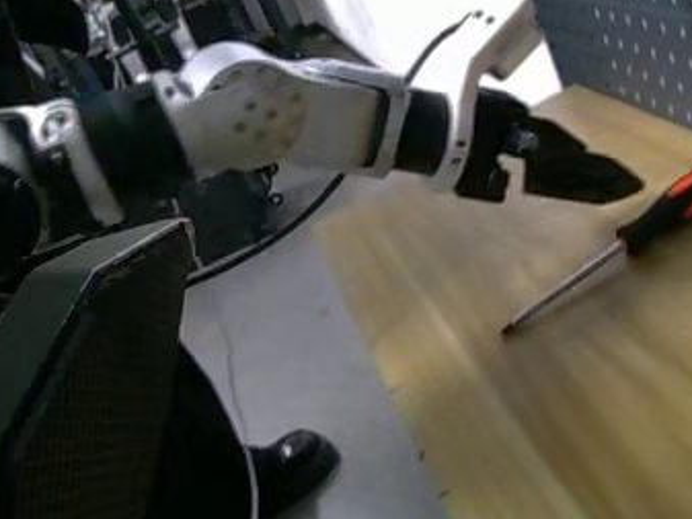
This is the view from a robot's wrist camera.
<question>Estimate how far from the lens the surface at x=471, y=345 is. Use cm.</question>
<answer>51.7 cm.</answer>
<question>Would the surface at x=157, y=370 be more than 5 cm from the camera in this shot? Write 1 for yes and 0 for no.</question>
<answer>1</answer>
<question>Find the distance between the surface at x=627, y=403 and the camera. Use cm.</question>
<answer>41.3 cm.</answer>
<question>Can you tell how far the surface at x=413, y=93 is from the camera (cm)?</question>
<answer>45.1 cm.</answer>
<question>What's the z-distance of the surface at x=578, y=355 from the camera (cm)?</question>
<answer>45.9 cm.</answer>
